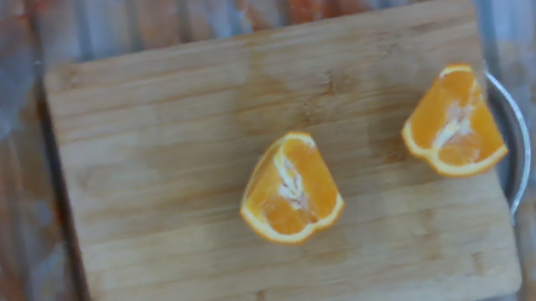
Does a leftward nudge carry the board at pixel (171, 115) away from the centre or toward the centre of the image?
Away from the centre
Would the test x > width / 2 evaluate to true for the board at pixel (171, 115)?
No
